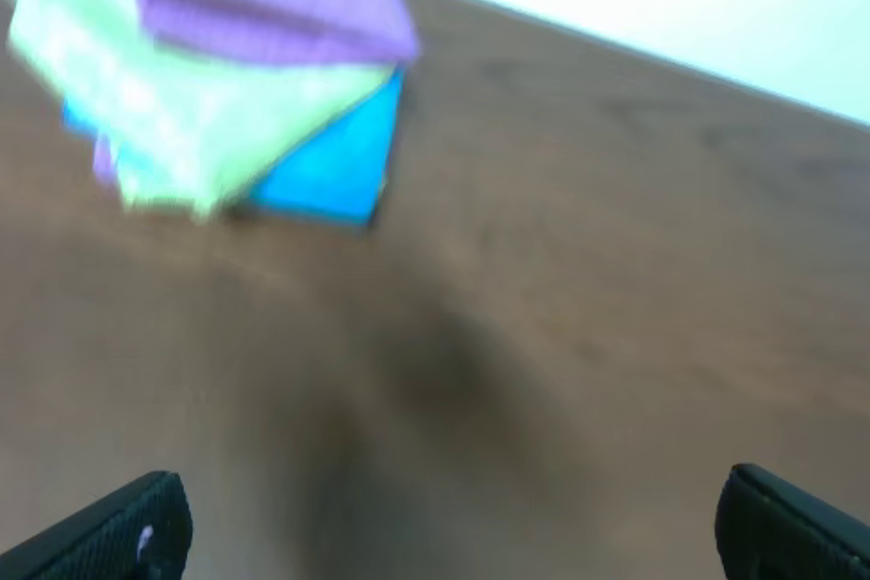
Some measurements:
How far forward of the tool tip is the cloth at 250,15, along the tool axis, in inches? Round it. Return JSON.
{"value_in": 10}
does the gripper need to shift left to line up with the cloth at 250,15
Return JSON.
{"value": true}
